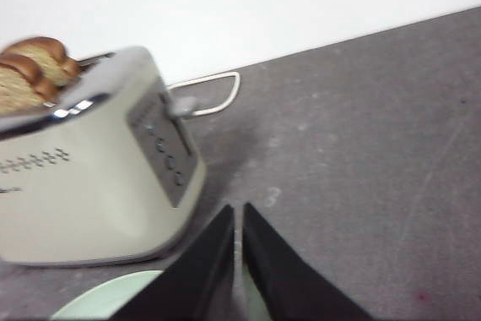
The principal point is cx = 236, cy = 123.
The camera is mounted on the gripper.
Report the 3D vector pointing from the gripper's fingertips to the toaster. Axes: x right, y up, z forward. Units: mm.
(-127, -18, 201)
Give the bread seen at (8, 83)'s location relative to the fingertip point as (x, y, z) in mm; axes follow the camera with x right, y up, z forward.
(-201, 65, 213)
